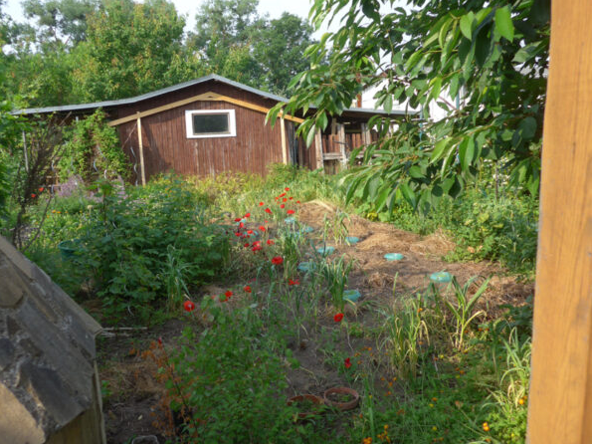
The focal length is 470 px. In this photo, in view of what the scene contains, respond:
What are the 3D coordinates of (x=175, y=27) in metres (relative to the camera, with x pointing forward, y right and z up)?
(29.12, -7.45, 12.04)

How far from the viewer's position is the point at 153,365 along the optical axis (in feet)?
10.9

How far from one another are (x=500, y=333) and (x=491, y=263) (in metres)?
2.21

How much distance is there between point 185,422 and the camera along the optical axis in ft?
7.72

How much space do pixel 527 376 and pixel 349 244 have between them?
381 centimetres

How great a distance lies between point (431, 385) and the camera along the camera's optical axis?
3.04m

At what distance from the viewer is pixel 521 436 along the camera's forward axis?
91.6 inches

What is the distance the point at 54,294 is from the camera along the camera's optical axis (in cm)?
172

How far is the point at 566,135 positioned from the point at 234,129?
14369mm

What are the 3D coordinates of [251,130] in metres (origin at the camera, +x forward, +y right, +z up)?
(14.83, -1.41, 2.87)

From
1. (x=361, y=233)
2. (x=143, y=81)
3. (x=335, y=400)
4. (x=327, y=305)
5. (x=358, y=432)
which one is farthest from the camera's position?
(x=143, y=81)

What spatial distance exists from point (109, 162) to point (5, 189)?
10012mm

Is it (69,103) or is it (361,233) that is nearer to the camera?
(361,233)

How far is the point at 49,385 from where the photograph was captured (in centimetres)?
118

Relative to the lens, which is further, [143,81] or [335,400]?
[143,81]

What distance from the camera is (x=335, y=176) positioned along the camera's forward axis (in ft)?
35.4

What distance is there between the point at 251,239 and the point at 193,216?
1.02 meters

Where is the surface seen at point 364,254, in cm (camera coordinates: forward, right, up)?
(582, 85, -40)

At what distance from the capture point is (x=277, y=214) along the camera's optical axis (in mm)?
7348

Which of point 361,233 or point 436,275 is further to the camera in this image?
point 361,233

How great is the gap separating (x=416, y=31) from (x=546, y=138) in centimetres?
197

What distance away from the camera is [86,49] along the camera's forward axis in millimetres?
30984

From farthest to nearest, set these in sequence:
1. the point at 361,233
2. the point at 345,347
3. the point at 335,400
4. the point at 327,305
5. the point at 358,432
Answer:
1. the point at 361,233
2. the point at 327,305
3. the point at 345,347
4. the point at 335,400
5. the point at 358,432
